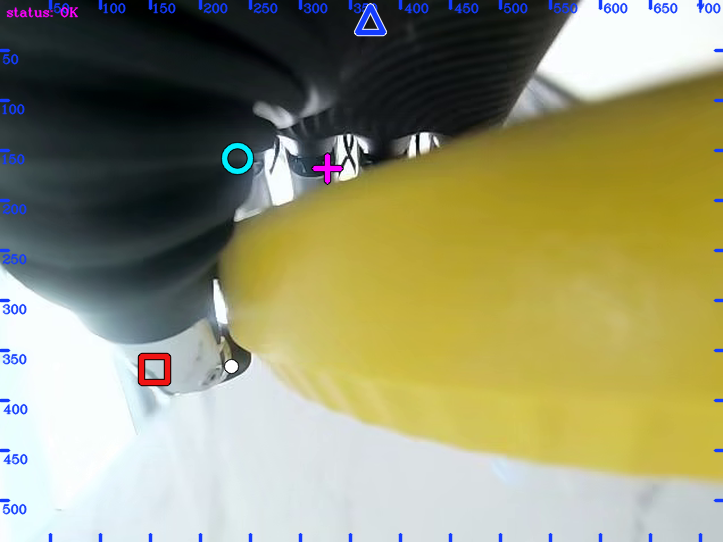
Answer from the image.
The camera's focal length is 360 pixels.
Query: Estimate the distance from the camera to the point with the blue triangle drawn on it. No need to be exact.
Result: 2 inches.
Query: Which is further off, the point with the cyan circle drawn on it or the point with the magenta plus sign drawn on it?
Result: The point with the magenta plus sign drawn on it.
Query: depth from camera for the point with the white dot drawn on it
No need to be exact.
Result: 4 inches.
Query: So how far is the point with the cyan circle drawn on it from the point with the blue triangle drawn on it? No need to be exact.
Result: 1 inch.
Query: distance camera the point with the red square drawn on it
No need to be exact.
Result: 4 inches.
